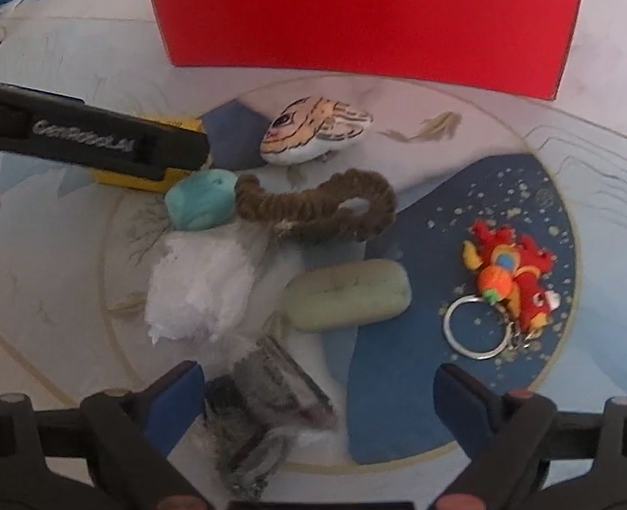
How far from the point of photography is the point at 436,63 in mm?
281

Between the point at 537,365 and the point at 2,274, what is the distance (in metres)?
0.28

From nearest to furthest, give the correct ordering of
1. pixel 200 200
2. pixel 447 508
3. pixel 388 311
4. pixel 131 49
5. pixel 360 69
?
pixel 447 508
pixel 388 311
pixel 200 200
pixel 360 69
pixel 131 49

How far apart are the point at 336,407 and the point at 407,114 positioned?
181 millimetres

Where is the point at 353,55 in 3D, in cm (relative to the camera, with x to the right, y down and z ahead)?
(2.6, -13.2, 29.3)

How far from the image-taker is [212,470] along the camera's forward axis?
0.17 meters

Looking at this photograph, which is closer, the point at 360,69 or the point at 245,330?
the point at 245,330

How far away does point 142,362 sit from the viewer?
0.644 feet

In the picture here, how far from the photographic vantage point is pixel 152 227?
24.1 cm

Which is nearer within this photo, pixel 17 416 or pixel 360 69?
pixel 17 416

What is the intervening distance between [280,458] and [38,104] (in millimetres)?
152

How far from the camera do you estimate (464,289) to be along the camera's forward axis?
204mm

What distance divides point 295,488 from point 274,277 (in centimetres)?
9.4

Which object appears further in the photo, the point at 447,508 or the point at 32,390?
the point at 32,390

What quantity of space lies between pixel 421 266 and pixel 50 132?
16.3cm

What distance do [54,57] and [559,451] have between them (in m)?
0.49

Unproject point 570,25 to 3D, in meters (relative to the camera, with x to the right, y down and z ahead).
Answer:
(0.151, -0.136, 0.226)

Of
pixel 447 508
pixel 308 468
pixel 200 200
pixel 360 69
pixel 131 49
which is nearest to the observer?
pixel 447 508

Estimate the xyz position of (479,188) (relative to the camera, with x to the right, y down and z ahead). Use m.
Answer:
(0.087, -0.035, 0.238)

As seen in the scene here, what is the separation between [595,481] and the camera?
0.06 metres

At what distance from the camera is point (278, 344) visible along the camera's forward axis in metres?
0.19

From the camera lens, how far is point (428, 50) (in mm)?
274

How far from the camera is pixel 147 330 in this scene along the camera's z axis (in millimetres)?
206
